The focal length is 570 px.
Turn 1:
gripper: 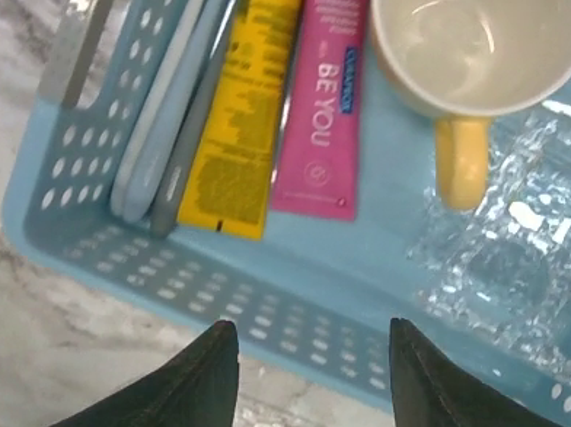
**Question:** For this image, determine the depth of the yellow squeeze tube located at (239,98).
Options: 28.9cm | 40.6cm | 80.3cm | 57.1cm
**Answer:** 28.9cm

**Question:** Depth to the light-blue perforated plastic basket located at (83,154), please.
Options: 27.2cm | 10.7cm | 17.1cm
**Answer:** 27.2cm

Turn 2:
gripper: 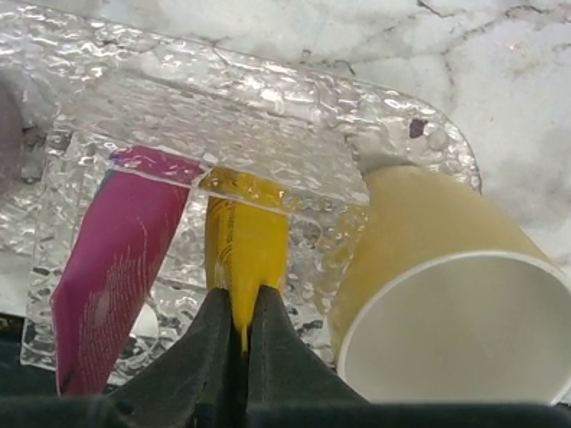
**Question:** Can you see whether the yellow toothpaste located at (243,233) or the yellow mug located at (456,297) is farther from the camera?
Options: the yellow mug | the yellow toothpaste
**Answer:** the yellow mug

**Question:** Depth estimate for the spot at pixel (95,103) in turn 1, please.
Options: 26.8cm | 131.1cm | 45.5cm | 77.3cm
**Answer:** 26.8cm

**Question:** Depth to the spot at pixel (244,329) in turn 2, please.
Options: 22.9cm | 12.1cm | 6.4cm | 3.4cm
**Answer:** 12.1cm

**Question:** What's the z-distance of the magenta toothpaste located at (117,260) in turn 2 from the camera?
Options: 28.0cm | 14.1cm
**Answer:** 14.1cm

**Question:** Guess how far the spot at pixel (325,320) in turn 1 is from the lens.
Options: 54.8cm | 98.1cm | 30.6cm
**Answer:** 30.6cm

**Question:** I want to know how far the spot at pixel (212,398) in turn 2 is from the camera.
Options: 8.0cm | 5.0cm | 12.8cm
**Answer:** 8.0cm

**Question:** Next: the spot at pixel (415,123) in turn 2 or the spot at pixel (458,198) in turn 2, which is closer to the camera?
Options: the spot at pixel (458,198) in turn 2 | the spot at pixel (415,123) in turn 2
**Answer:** the spot at pixel (458,198) in turn 2

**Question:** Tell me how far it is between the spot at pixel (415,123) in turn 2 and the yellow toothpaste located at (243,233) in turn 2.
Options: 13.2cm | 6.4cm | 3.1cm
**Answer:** 13.2cm

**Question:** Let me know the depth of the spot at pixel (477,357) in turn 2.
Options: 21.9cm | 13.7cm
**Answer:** 21.9cm

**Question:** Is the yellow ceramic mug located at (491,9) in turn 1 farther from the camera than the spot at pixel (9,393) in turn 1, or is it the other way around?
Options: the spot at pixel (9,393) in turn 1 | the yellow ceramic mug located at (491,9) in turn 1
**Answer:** the spot at pixel (9,393) in turn 1

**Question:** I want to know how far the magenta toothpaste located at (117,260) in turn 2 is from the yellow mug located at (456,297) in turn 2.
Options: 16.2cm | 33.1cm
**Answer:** 16.2cm

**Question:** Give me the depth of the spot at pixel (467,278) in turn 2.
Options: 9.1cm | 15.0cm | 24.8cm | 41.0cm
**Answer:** 24.8cm

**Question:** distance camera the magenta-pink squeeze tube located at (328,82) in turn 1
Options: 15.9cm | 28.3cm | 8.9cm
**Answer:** 28.3cm

